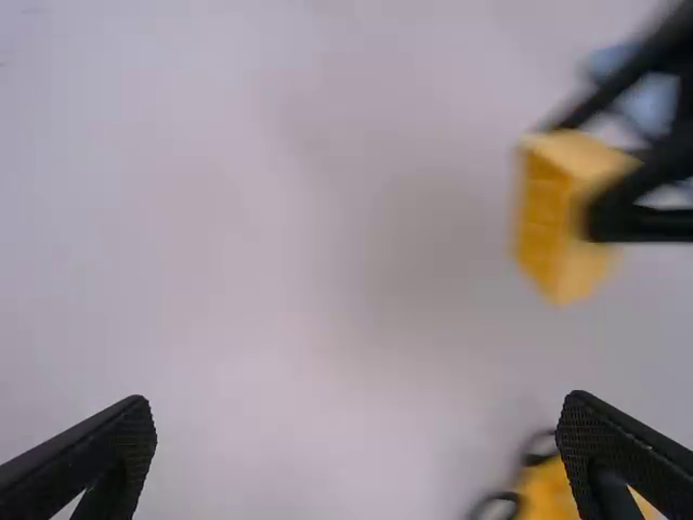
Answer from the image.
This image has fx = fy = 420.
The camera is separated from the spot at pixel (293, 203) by 0.25 meters.
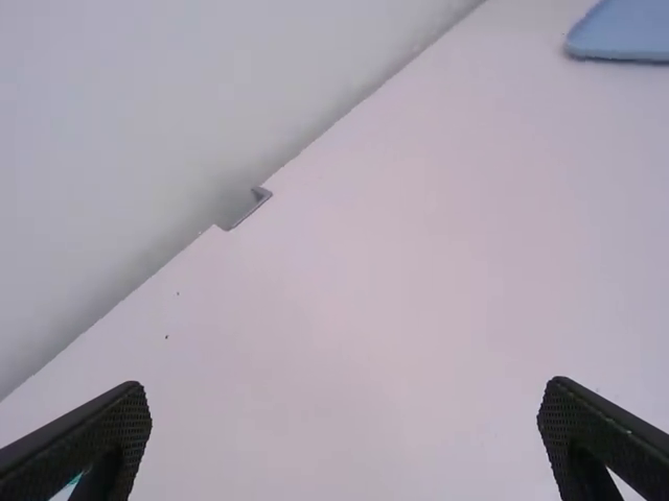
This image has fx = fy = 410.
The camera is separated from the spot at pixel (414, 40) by 0.58 meters.
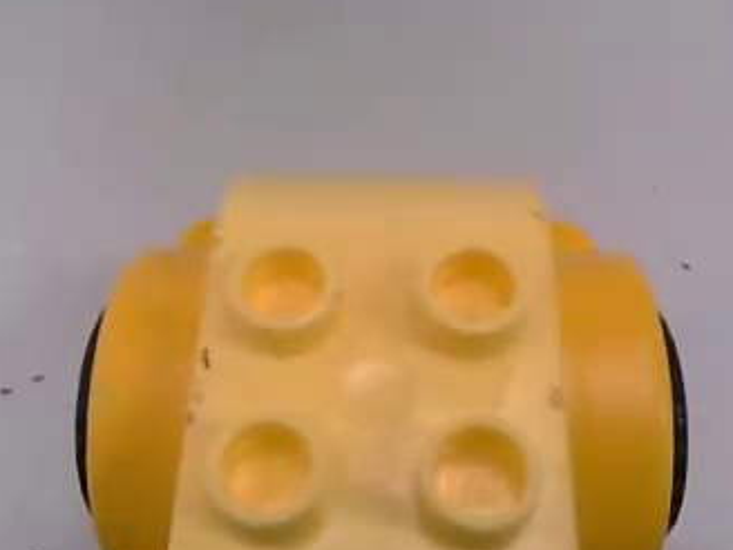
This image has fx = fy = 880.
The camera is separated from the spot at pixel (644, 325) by 0.09 meters.
